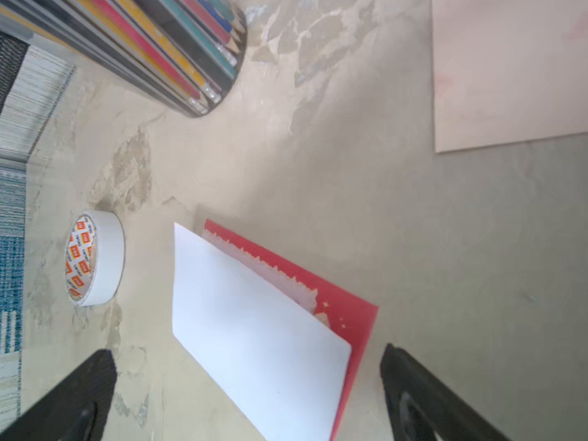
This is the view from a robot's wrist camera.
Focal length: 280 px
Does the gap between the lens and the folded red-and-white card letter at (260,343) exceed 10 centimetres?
yes
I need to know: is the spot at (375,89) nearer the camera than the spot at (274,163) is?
yes
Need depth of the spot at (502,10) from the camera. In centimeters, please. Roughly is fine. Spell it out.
twelve centimetres
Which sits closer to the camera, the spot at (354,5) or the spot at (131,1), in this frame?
the spot at (131,1)
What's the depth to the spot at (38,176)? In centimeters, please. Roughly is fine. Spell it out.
forty-four centimetres
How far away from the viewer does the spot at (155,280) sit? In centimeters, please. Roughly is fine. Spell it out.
twenty-two centimetres
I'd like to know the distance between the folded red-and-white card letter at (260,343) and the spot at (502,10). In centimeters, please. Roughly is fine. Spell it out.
eighteen centimetres
